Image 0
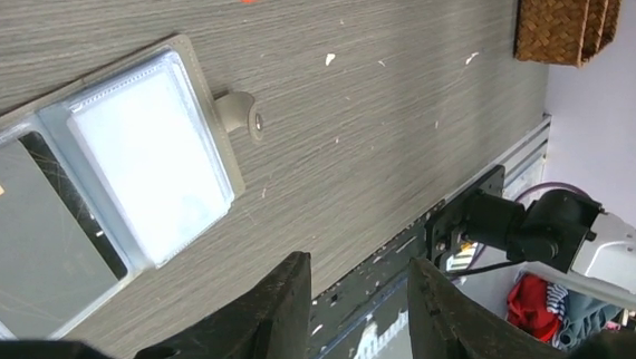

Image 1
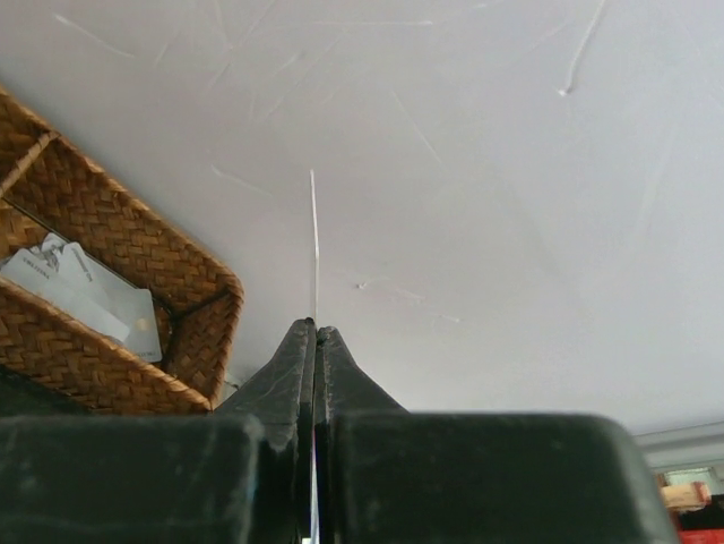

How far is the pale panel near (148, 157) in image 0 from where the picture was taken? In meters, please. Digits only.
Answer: 0.247
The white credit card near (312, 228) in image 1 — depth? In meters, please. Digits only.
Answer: 0.325
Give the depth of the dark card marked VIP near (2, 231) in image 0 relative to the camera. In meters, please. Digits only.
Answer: 0.208
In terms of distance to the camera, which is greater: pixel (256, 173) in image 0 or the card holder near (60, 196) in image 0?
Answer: pixel (256, 173) in image 0
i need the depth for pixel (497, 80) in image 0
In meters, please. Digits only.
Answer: 0.579
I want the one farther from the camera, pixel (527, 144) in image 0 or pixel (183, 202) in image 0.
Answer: pixel (527, 144) in image 0
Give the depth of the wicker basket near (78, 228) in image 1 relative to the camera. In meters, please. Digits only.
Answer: 0.306
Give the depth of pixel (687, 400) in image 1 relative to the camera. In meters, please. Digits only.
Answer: 0.460
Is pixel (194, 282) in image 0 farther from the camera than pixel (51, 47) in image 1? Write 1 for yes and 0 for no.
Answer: 1
